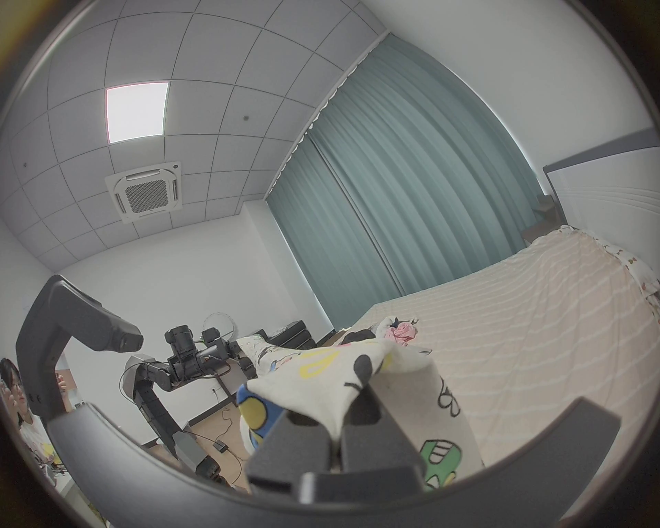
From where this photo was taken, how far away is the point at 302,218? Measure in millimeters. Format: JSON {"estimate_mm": 2771}
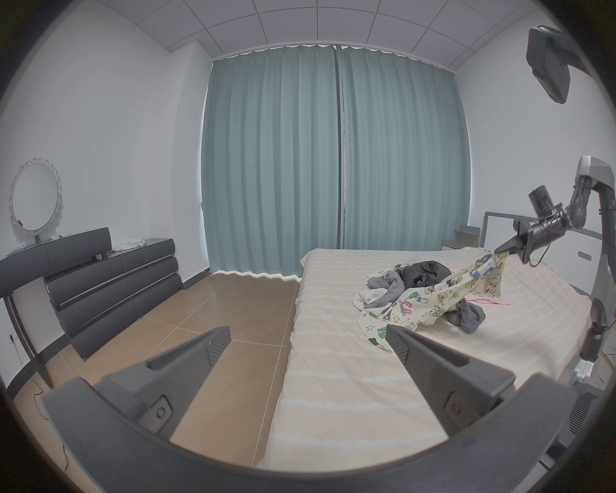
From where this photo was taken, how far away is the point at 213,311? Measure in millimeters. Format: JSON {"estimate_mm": 1187}
